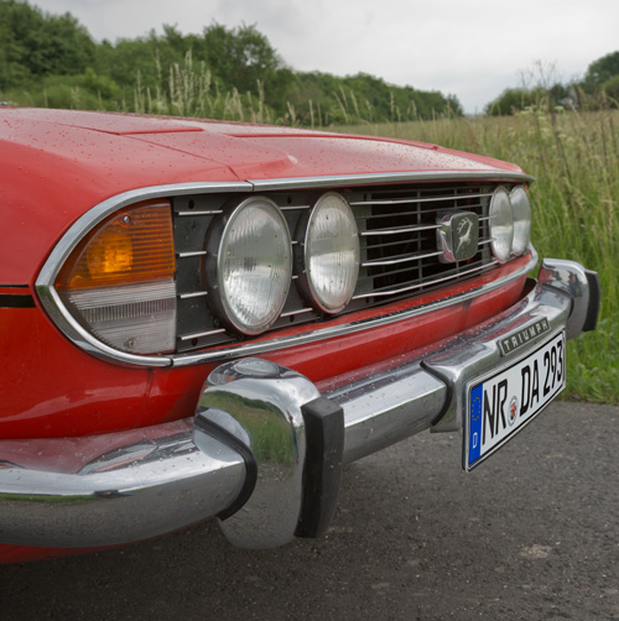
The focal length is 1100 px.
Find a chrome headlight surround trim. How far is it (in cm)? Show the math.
Position in the image: (211, 188)
Edge pixels: (40, 296), (530, 181)
Size in pixels = √((530 - 40)² + (296 - 181)²) = 503 px
Real size ≈ 61.9 cm
Depth = focal length · real size / size in pixels = 1100 · 61.9 / 503 = 135.4 cm
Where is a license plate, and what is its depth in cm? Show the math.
Position in the image: (513, 398)
Edge pixels: (463, 460), (565, 338)
Size in pixels = √((565 - 463)² + (460 - 338)²) = 159 px
Real size ≈ 26.0 cm
Depth = focal length · real size / size in pixels = 1100 · 26.0 / 159 = 179.9 cm
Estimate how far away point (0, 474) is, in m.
1.327
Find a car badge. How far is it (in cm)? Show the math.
Position in the image: (457, 236)
Edge pixels: (451, 262), (463, 212)
Size in pixels = √((463 - 451)² + (262 - 212)²) = 51 px
Real size ≈ 8.6 cm
Depth = focal length · real size / size in pixels = 1100 · 8.6 / 51 = 185.5 cm
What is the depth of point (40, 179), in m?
1.368
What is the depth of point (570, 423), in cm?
261.9
